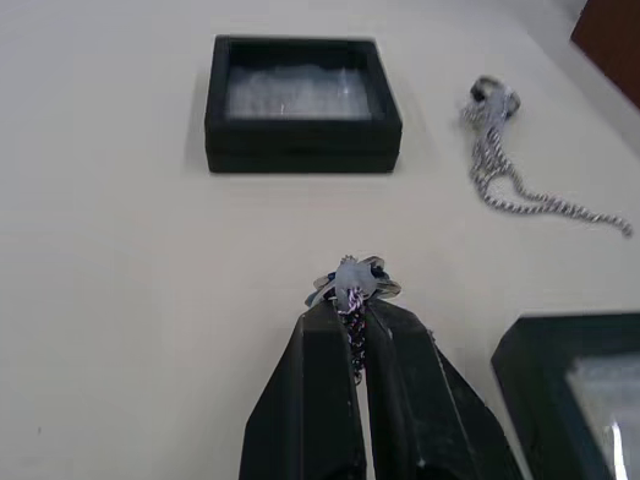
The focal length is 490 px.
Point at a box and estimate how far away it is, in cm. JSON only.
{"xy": [296, 104], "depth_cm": 19.7}
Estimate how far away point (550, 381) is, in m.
0.108
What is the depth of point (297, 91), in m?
0.202
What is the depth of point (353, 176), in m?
0.181
